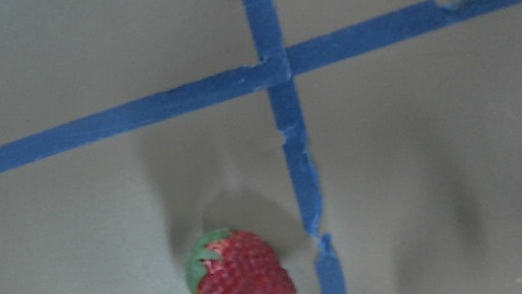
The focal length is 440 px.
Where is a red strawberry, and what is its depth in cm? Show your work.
Position in the image: (237, 277)
Opposite edges: (187, 282), (279, 261)
Size in the image = √((279 - 187)² + (282 - 261)²) = 94 px
Physical size ≈ 3.3 cm
Depth = focal length · physical size / size in the image = 440 · 3.3 / 94 = 15.4 cm
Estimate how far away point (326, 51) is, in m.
0.152
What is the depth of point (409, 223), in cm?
16.3
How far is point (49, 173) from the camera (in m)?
0.175
